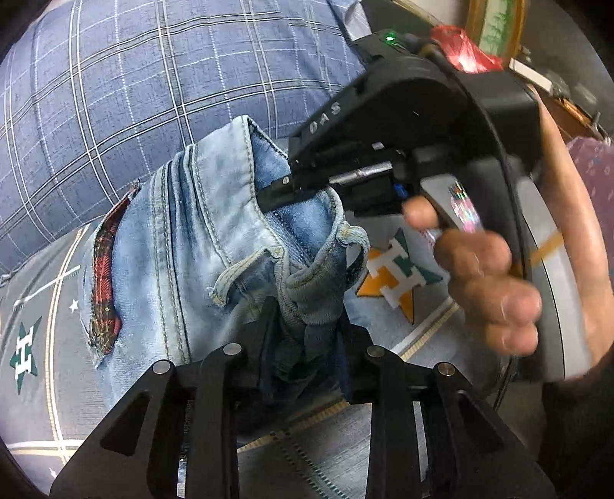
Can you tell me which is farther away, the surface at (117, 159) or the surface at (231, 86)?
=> the surface at (231, 86)
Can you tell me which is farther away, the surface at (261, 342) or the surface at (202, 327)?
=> the surface at (202, 327)
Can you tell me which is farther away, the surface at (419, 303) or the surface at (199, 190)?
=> the surface at (419, 303)
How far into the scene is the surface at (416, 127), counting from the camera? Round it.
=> 8 centimetres
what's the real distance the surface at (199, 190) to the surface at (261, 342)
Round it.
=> 12 centimetres
